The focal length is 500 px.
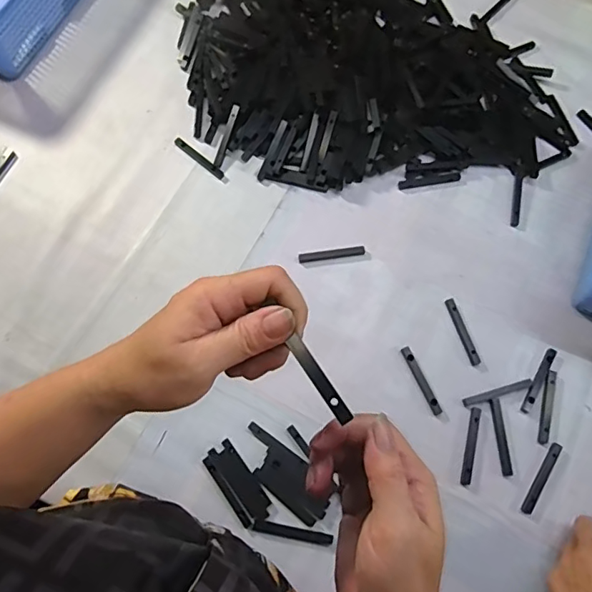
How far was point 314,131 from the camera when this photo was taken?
0.605 metres

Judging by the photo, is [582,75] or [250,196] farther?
[582,75]

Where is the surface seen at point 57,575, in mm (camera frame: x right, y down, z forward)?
(-106, 124, 223)

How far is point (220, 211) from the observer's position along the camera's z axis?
1.967 ft

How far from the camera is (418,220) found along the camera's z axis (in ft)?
1.961

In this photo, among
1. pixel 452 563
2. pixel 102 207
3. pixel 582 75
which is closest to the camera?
pixel 452 563

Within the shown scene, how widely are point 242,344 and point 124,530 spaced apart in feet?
0.392

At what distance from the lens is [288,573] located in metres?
0.462

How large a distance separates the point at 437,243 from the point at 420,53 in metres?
0.254

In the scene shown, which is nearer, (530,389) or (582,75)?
(530,389)

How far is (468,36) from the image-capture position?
2.237 ft

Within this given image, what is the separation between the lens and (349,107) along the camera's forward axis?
60.1 cm

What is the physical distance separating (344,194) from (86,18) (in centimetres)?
44.7

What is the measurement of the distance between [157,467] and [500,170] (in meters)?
0.520

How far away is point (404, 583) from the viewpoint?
24.2 centimetres

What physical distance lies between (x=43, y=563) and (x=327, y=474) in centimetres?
14.3

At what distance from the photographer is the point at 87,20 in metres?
0.700

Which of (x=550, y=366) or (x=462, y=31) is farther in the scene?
(x=462, y=31)

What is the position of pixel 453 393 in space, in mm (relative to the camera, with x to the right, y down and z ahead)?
(166, 103, 528)

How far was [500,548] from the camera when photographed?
1.600 feet

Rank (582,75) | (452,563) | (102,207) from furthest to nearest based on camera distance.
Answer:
1. (582,75)
2. (102,207)
3. (452,563)

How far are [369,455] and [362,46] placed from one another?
0.551 meters

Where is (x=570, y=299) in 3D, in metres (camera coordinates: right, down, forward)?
(0.311, 0.004, 0.569)
